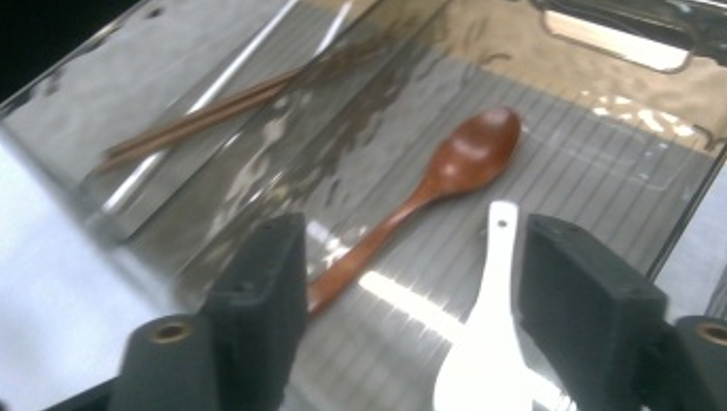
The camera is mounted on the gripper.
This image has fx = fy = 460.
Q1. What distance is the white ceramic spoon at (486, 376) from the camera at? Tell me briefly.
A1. 8.1 inches, roughly.

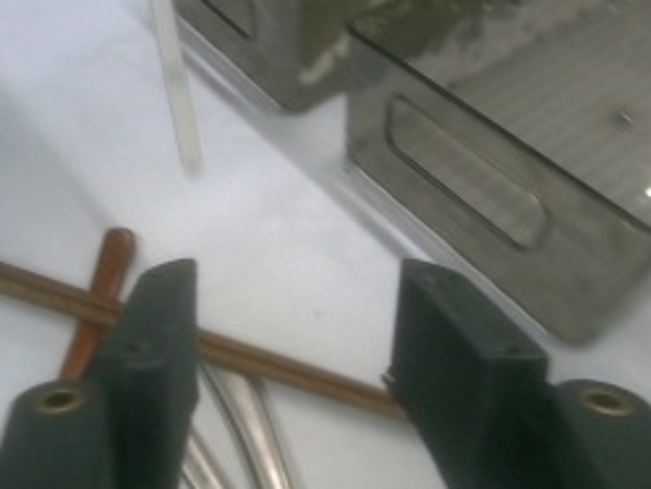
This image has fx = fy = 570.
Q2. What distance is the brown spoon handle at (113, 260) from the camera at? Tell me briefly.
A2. 10.2 inches, roughly.

